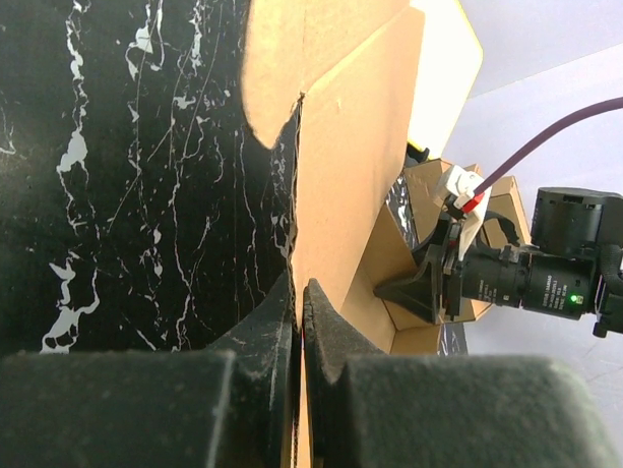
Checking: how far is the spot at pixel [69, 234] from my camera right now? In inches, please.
around 8.4 in

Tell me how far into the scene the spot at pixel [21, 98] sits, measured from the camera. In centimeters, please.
around 20.8 cm

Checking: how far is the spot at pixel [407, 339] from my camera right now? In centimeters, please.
around 48.7 cm

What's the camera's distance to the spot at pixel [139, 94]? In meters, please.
around 0.270 m

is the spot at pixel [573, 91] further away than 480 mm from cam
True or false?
true

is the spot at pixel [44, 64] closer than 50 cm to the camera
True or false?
true

